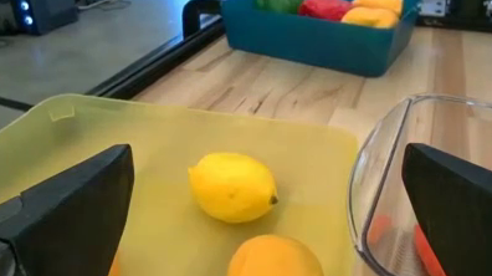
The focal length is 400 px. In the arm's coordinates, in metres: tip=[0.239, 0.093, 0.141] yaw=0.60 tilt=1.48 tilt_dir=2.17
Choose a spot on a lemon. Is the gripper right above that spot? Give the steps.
Lemon: at (231, 179)
Going straight down, the gripper lands: below the image
Error right in the image: about -0.013 m
Error up in the image: about 0.134 m
Image right, in the arm's axes = (cos(yaw), sin(yaw)) = (cos(0.60), sin(0.60)) = (0.825, 0.565)
Image up, in the arm's axes = (-sin(yaw), cos(yaw)) = (-0.565, 0.825)
Move = error right * image right + error up * image up = -0.013 * (0.825, 0.565) + 0.134 * (-0.565, 0.825) = (-0.086, 0.103) m
Target = tip + move = (0.239, 0.093) + (-0.086, 0.103) = (0.153, 0.196) m
Distance to move = sqrt((-0.086)^2 + 0.103^2) = 0.134 m
Lined up (within 0.02 m)? 0.134 >= 0.02, so no
